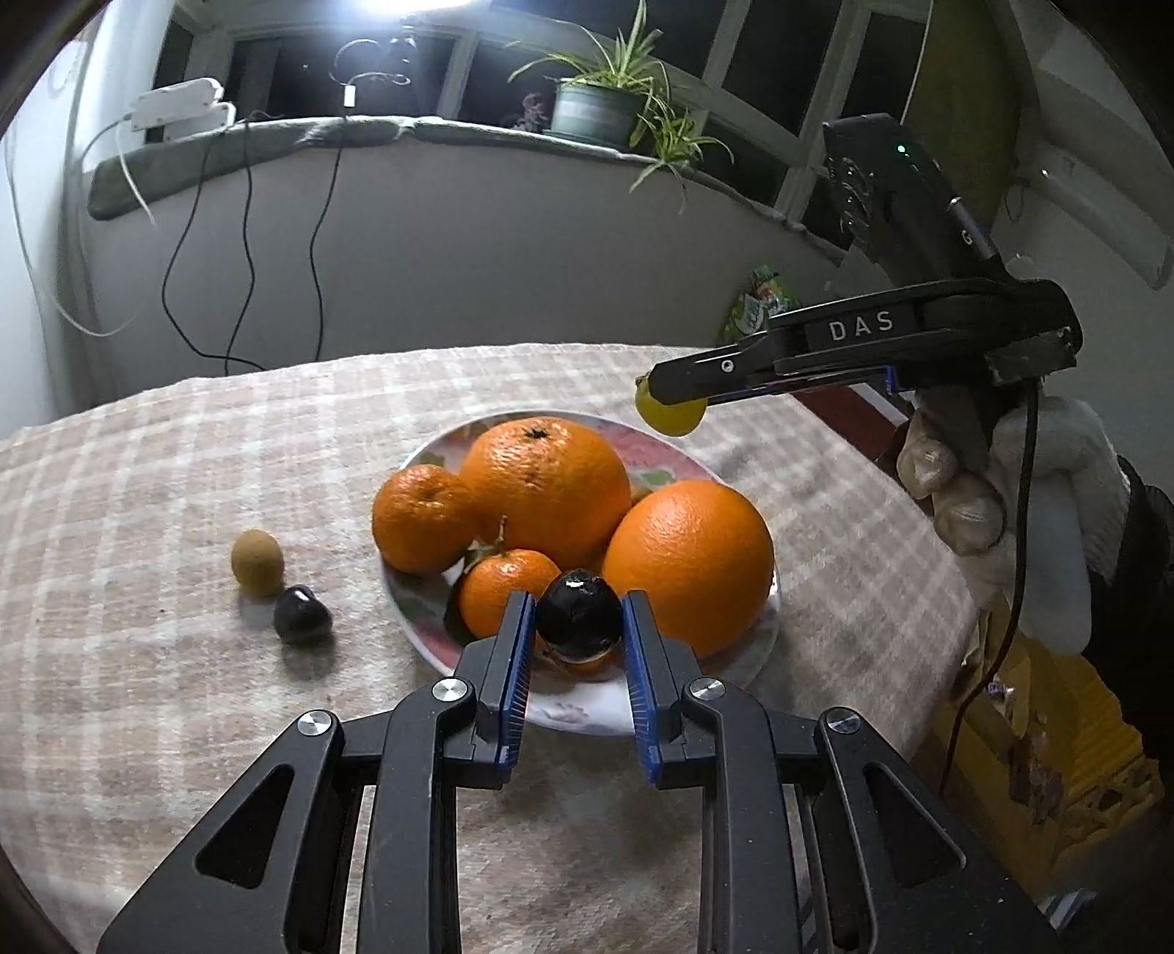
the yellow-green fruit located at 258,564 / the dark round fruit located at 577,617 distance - 0.136 meters
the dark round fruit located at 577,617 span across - 0.023 meters
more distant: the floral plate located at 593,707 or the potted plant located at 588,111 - The potted plant
